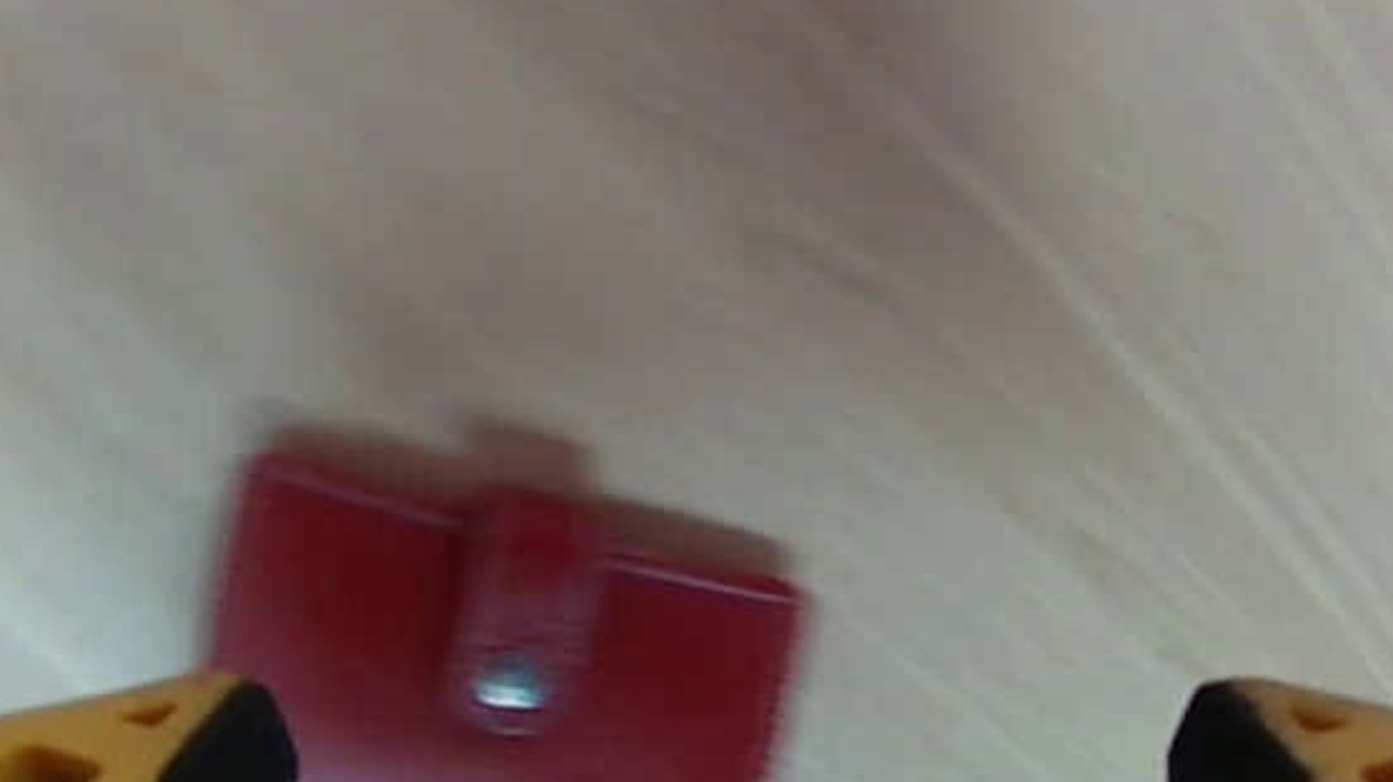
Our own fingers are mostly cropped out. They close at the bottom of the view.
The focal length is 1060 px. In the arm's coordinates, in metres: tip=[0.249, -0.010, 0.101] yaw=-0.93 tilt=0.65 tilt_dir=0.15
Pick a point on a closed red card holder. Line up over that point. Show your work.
Closed red card holder: at (507, 677)
Going straight down, the gripper lands at: (564, 572)
Error right in the picture ≈ -0.010 m
Error up in the picture ≈ -0.017 m
Picture right, in the arm's axes = (cos(yaw), sin(yaw)) = (cos(-0.93), sin(-0.93)) = (0.598, -0.802)
Picture up, in the arm's axes = (-sin(yaw), cos(yaw)) = (0.802, 0.598)
Move = error right × picture right + error up × picture up = -0.010 × (0.598, -0.802) + (-0.017) × (0.802, 0.598) = (-0.020, -0.002) m
Goal = tip + move = (0.249, -0.010) + (-0.020, -0.002) = (0.229, -0.012) m
Length of the move = √((-0.020)² + (-0.002)²) = 0.02010 m
Lined up before the move (within 0.02 m)? 0.02010 ≥ 0.02, so no
